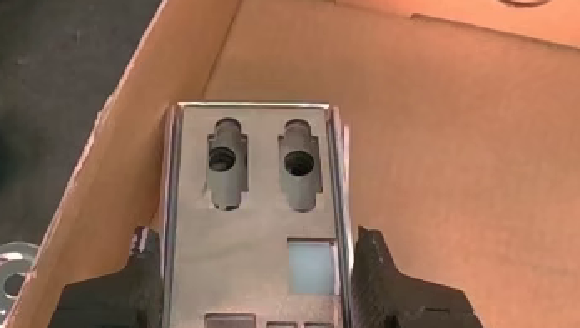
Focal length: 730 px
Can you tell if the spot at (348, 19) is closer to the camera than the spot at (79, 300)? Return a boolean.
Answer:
False
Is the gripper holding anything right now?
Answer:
It seems to have a rectangular metal piece with cutouts between its two dark fingers.
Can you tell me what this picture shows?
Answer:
A flat metal piece with cutouts sits between two dark gripper fingers, above the inside of a brown cardboard box.
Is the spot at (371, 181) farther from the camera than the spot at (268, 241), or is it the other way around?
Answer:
The spot at (371, 181), by depth.
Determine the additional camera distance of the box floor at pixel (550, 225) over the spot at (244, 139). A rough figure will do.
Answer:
Depth difference is 6 centimeters.
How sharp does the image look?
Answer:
Somewhat soft and blurry
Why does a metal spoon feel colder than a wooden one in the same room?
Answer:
Metal conducts heat away from your hand faster than wood does.
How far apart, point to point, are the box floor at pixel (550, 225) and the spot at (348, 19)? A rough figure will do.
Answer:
11 centimeters or so.
